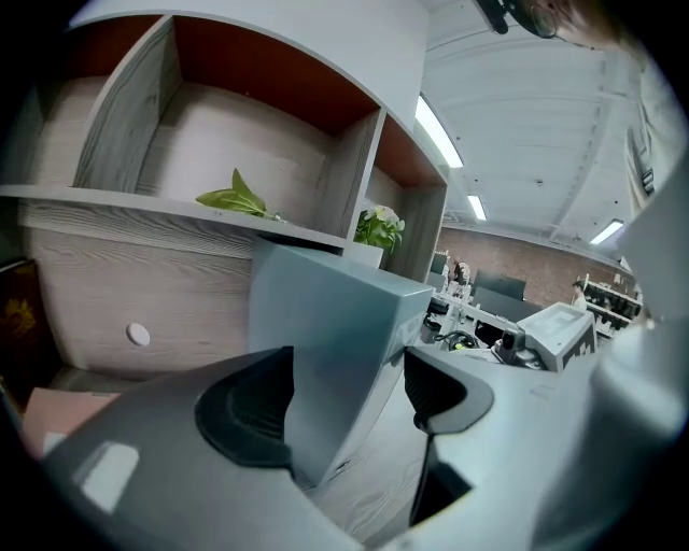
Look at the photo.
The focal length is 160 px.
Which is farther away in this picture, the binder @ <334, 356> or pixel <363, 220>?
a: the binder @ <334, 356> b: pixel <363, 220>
b
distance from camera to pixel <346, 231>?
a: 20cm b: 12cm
a
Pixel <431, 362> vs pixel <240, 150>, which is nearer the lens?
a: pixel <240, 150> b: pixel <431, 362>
b
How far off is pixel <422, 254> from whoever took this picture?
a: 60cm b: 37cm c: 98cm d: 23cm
b
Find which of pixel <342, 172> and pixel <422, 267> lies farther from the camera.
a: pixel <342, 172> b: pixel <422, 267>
b
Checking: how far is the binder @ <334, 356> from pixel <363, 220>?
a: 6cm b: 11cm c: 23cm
c
